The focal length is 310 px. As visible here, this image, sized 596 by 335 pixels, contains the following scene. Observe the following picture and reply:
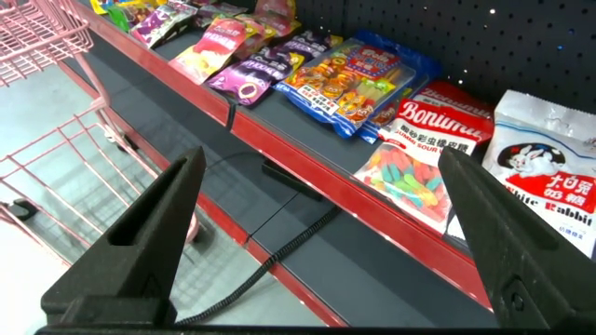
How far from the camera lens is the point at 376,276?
29.01 inches

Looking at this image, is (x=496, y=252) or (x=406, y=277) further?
(x=406, y=277)

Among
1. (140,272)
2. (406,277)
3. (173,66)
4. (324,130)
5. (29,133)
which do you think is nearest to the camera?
(140,272)

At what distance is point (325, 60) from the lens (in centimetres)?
52.3

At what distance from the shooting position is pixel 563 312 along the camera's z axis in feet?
0.21

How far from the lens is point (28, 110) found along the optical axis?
1.31 meters

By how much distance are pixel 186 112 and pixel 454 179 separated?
1.11 meters

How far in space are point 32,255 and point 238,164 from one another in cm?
64.2

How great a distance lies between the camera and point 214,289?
2.734 ft

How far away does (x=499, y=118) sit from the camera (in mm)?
405

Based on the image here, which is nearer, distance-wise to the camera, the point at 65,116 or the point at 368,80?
the point at 368,80

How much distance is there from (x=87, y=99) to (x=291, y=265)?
1.18m

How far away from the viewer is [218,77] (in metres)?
0.55

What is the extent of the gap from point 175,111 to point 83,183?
0.40 meters

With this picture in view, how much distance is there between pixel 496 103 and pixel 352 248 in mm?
456

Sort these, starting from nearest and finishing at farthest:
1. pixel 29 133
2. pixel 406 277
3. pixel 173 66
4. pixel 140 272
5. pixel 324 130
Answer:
pixel 140 272 → pixel 324 130 → pixel 173 66 → pixel 406 277 → pixel 29 133

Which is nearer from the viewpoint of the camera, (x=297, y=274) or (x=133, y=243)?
(x=133, y=243)

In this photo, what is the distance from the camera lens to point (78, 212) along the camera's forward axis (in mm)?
979

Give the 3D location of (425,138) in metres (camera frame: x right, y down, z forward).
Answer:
(0.165, -0.038, 0.400)

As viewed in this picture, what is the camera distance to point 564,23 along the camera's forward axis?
0.40m

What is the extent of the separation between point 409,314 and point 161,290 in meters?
0.72

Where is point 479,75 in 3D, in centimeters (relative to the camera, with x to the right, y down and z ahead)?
(29.8, -15.1, 50.7)

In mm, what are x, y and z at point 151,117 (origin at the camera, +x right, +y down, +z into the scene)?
(-524, -178, 1101)
